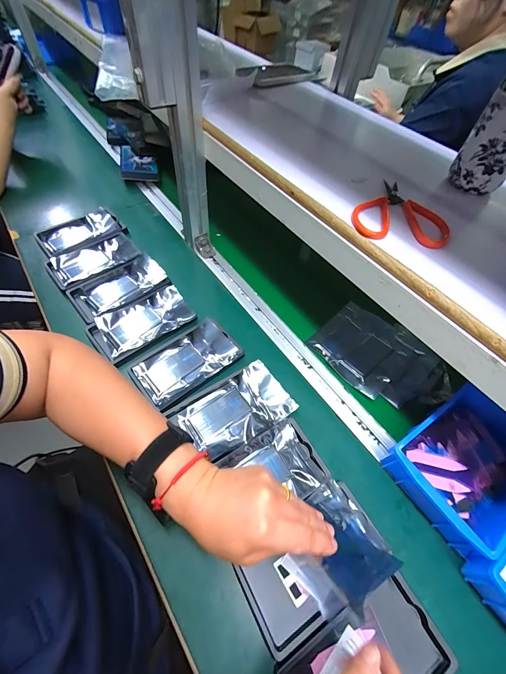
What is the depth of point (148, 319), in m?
0.482
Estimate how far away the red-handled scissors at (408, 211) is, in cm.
32.9
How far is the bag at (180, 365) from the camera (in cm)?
45.4
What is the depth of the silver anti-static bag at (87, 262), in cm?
57.2
